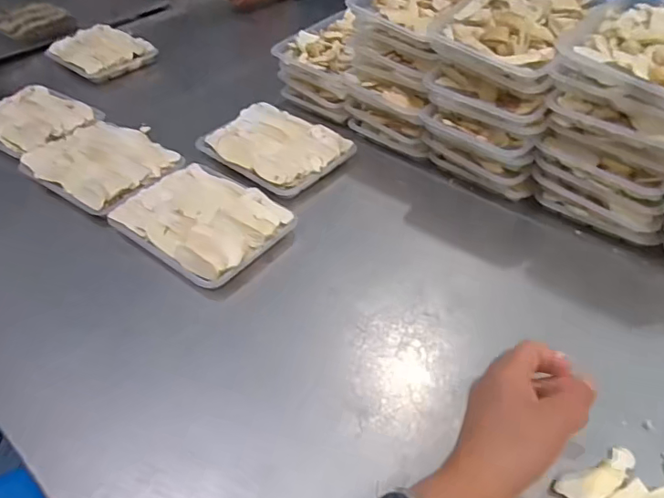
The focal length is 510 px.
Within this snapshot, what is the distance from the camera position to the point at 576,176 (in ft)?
1.747

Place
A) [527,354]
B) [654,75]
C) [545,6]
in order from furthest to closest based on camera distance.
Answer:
[545,6], [654,75], [527,354]

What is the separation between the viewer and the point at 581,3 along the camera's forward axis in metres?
0.565

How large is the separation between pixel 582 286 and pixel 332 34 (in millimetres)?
515

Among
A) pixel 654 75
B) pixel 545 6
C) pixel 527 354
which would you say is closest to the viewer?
pixel 527 354

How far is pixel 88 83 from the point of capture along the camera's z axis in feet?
3.018

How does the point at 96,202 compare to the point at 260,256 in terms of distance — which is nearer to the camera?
the point at 260,256

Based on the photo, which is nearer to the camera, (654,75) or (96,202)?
(654,75)

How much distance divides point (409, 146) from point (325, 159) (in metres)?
0.113

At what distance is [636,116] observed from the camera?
0.473 m

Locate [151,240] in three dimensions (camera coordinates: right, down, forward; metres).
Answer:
(-0.194, -0.009, 0.548)

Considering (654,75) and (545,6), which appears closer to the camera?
(654,75)

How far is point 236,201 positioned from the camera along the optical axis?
22.49 inches

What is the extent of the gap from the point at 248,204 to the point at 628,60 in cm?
39.7

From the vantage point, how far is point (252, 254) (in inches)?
20.96

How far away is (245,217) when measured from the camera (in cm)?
54.7

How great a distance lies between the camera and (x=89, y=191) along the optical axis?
612 millimetres

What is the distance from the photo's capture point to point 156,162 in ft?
2.128

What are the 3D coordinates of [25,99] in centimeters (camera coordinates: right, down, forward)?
(-47.9, -23.3, 79.7)

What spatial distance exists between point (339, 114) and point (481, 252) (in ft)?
0.989

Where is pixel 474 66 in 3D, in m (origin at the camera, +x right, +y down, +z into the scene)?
(0.152, -0.195, 0.542)

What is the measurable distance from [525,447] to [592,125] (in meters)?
0.328

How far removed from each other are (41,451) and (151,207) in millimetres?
273
